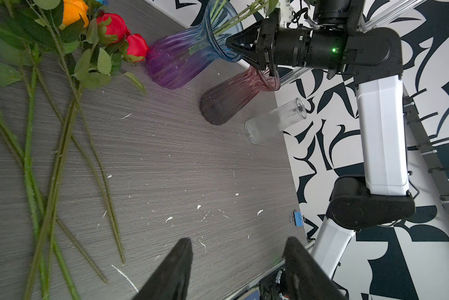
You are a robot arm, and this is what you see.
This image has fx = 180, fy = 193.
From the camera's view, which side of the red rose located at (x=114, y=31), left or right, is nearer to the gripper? right
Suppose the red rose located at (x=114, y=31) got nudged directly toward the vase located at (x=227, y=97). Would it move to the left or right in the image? right
